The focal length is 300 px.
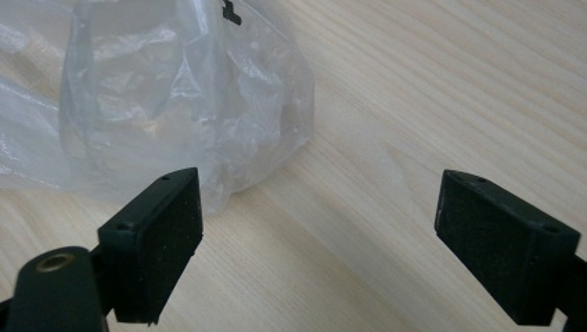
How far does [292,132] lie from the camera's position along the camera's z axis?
0.181m

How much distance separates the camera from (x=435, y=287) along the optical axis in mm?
162

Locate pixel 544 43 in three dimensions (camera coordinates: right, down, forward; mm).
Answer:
(160, -78, 190)

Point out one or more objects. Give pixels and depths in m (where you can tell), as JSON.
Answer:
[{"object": "counter", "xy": [428, 83], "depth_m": 0.190}, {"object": "plastic bag", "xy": [180, 97]}]

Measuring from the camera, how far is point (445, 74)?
7.49 inches

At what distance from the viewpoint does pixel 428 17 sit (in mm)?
200

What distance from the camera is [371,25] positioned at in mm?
202

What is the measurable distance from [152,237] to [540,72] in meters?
0.233

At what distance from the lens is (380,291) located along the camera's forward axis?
6.44 inches

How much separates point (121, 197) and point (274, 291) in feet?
0.350

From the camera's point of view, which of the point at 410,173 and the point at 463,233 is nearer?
the point at 463,233

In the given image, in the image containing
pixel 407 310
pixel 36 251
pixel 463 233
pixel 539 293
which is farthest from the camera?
pixel 36 251

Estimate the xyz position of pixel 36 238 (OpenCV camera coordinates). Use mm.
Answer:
(-158, 44, 184)

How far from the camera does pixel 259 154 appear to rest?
162 millimetres

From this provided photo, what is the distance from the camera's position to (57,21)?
21.8 cm

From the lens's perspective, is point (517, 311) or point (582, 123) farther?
point (582, 123)

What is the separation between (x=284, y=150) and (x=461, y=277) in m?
0.121
